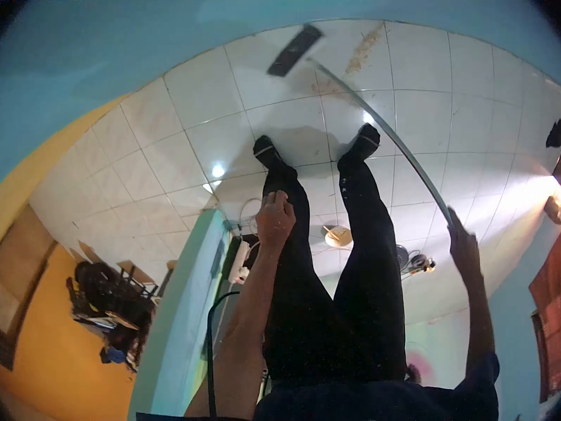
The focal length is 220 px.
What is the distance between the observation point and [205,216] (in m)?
1.102

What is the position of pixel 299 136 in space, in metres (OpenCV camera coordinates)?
(0.078, -0.307, 0.862)

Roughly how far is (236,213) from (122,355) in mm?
2350

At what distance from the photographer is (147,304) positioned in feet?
6.385

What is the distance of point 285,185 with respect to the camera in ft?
2.722

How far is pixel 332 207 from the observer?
1064mm

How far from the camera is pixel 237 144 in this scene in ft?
2.964

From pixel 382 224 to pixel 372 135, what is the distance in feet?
1.364

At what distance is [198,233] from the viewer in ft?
3.303

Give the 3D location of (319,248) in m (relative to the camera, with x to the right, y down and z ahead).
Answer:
(0.214, 0.204, 1.155)

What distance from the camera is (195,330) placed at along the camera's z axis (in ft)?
2.446

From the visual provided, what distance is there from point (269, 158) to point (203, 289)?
25.58 inches

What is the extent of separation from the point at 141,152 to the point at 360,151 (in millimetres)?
1061

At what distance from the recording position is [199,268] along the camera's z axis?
2.977 ft

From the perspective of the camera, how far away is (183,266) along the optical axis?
2.759 ft

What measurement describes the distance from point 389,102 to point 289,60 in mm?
418

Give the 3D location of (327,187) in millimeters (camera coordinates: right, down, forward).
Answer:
(220, -107, 994)

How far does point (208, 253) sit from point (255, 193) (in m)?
0.373
